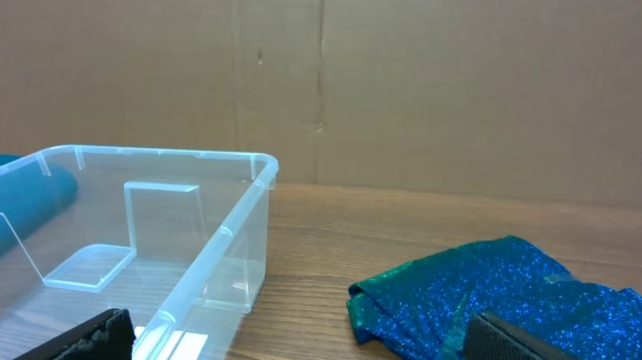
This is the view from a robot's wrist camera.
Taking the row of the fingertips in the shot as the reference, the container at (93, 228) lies above it.
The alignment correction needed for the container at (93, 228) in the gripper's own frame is 259 mm left and 151 mm down.
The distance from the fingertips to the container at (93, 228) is 438 mm.
